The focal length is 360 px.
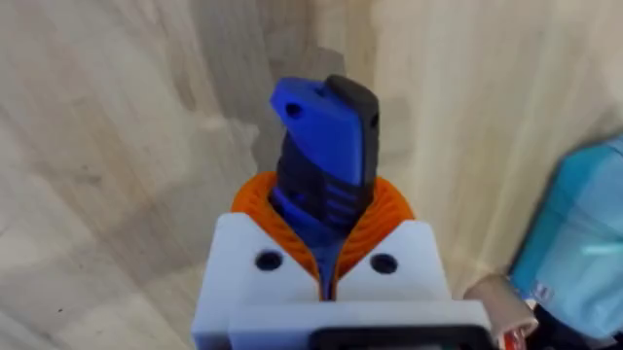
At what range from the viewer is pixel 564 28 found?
0.243 metres

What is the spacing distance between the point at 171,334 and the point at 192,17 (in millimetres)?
288

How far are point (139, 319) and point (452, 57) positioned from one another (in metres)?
0.324

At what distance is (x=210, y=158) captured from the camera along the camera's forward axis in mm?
228

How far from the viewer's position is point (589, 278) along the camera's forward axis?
1.131 ft

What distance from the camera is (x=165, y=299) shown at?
30.0 cm

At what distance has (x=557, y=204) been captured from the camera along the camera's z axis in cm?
34.1

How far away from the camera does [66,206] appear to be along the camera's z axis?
0.722 ft

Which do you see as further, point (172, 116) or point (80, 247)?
point (80, 247)

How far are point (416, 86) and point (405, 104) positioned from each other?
14mm

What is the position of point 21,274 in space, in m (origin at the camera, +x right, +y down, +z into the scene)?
(-0.201, 0.072, 0.243)

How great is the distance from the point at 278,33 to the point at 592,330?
17.28 inches

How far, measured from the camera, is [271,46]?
7.74 inches

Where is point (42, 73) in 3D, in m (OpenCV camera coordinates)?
(-0.134, -0.047, 0.174)

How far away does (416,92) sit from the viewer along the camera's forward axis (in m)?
0.241

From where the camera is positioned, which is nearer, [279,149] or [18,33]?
[18,33]

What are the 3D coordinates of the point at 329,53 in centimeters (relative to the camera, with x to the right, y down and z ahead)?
(0.8, -6.8, 20.8)

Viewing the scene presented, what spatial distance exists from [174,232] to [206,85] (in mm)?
117

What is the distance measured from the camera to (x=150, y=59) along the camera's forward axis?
0.184 metres

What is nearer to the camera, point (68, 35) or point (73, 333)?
point (68, 35)

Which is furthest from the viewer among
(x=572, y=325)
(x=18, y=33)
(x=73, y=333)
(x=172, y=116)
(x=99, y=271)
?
(x=572, y=325)

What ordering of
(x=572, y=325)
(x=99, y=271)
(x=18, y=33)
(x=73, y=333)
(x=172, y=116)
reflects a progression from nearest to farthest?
(x=18, y=33), (x=172, y=116), (x=99, y=271), (x=73, y=333), (x=572, y=325)

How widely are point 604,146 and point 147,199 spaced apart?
37.1 centimetres
